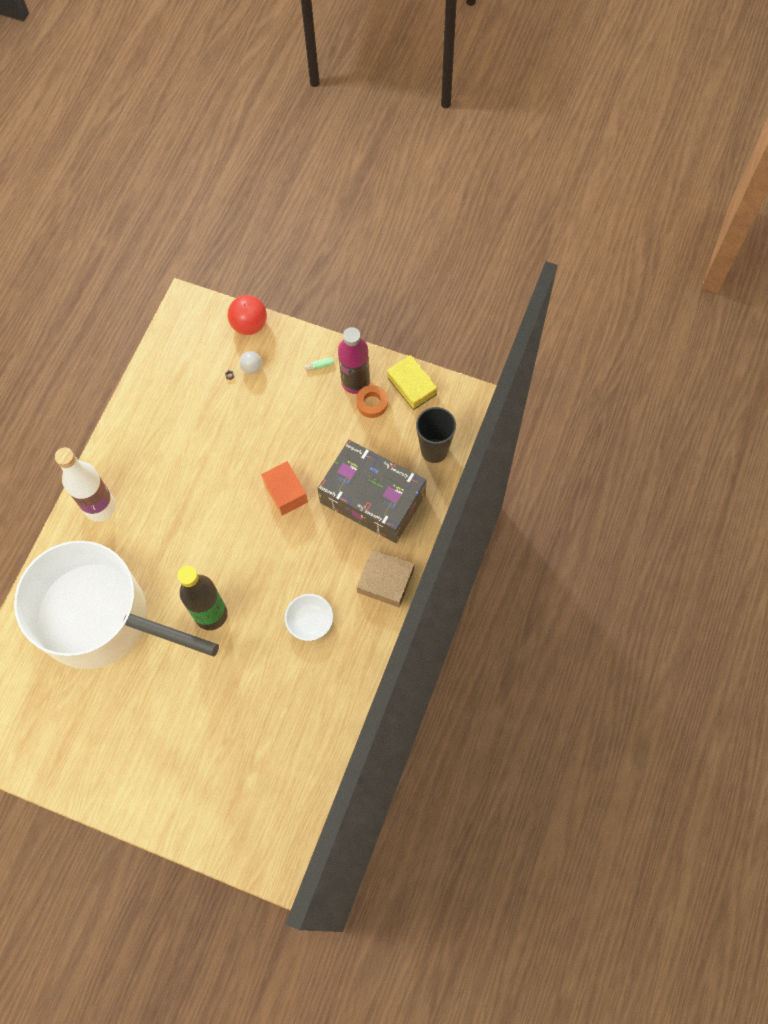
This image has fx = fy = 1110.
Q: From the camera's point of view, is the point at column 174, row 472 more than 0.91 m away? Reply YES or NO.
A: YES
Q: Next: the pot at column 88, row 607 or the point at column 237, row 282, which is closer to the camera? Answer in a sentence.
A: The pot at column 88, row 607 sits closer.
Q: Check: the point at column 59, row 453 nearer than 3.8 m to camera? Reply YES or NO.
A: YES
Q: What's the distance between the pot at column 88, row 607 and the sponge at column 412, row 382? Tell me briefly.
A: Estimated: 0.72 m.
